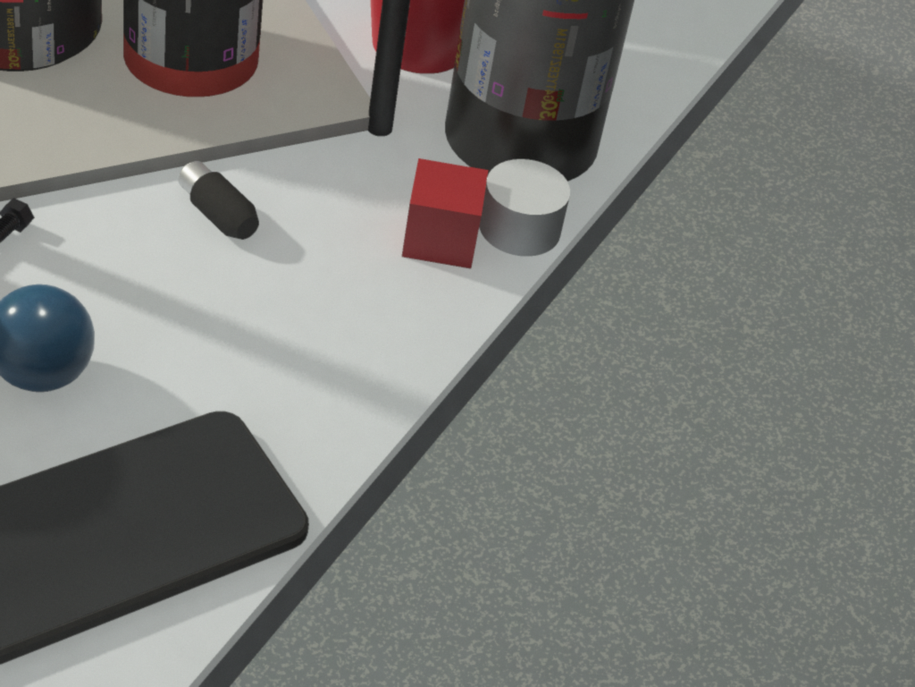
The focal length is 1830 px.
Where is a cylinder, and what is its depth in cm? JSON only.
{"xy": [524, 207], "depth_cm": 81.7}
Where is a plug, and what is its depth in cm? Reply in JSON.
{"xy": [219, 200], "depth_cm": 80.6}
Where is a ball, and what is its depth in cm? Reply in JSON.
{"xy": [44, 338], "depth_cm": 70.7}
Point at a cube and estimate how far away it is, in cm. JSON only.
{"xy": [444, 213], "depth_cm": 80.1}
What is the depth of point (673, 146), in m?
0.93
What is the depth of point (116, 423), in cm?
73.0
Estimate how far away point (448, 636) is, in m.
1.49
